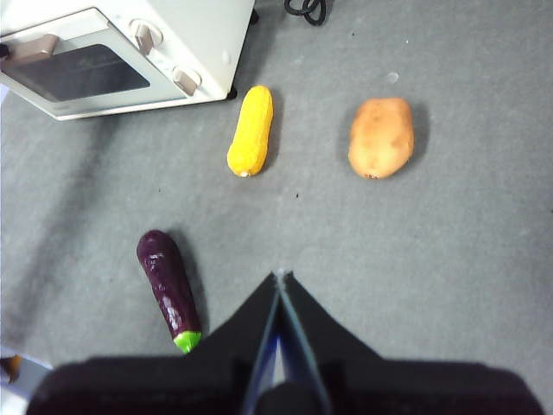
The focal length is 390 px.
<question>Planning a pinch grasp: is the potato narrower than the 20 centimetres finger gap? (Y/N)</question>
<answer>Y</answer>
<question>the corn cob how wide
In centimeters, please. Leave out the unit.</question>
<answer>4.2</answer>
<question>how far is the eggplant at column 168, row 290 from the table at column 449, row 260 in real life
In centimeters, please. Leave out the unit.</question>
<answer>29.5</answer>
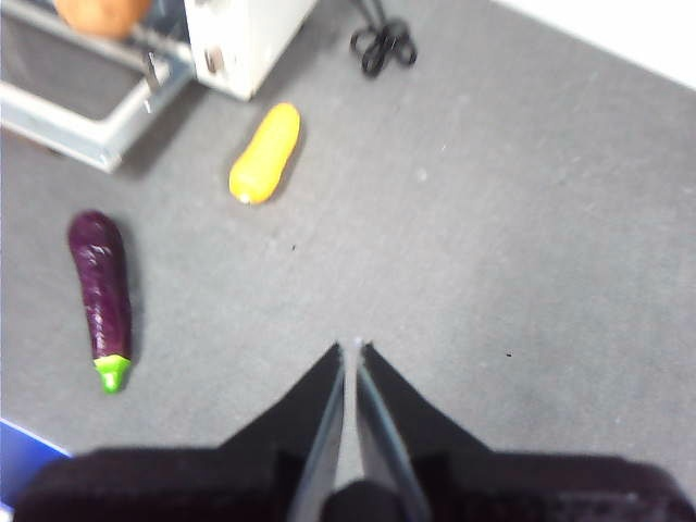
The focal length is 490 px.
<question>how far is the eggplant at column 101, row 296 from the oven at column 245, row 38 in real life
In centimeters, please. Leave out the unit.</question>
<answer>27.4</answer>
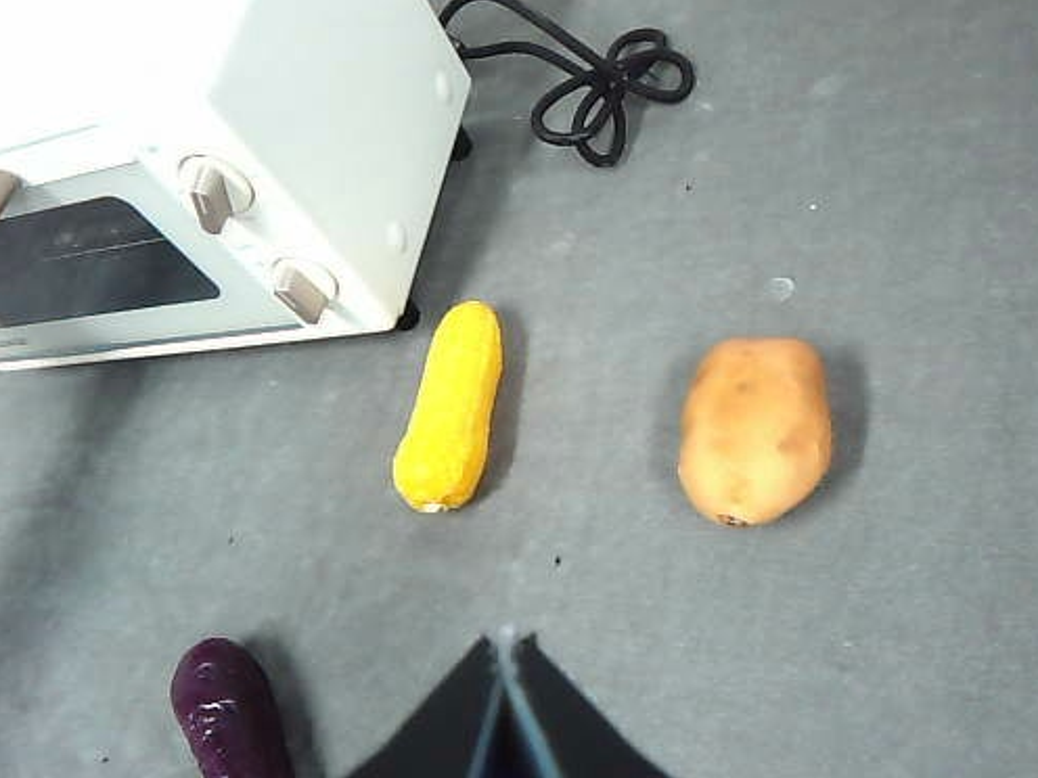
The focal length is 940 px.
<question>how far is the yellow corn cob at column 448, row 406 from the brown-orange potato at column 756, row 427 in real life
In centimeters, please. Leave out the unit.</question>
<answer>16.8</answer>
